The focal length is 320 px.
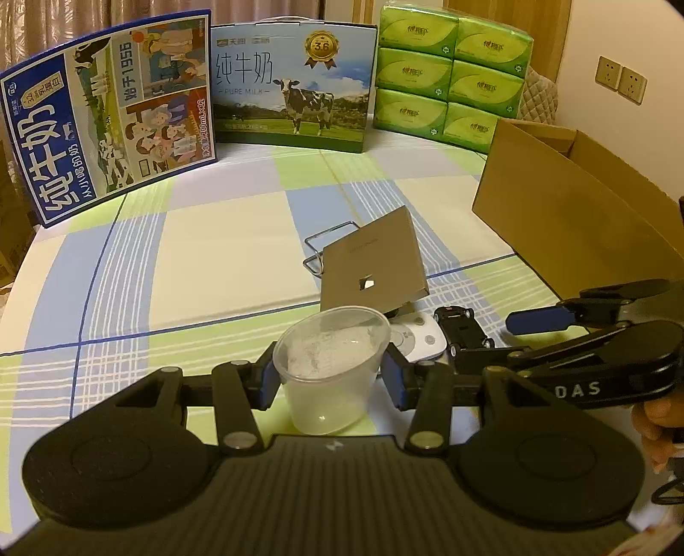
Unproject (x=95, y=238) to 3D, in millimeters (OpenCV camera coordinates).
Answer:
(-274, -38, 290)

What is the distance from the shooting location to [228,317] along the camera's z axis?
23.8 centimetres

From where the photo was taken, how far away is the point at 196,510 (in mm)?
39

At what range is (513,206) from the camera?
306 millimetres

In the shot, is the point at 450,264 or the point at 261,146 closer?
the point at 450,264

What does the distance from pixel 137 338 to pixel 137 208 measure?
0.646ft

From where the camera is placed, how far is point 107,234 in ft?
0.973

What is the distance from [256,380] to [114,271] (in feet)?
0.811

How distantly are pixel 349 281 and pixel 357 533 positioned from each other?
0.682 ft

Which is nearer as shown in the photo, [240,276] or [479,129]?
[240,276]

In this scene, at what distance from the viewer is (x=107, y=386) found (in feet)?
0.589

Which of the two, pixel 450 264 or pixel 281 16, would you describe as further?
pixel 281 16

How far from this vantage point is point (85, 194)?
1.026 ft

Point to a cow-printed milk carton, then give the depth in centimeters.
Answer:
[291, 90], 40.2 centimeters

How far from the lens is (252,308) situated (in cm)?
24.7

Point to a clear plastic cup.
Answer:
(329, 372)

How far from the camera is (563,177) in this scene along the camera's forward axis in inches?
9.16

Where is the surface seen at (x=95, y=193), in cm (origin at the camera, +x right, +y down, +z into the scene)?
(-31.1, -10.1, 32.2)

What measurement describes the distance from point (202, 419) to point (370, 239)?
0.600ft

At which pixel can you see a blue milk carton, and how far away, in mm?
(107, 124), 282 mm

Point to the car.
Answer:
(464, 332)
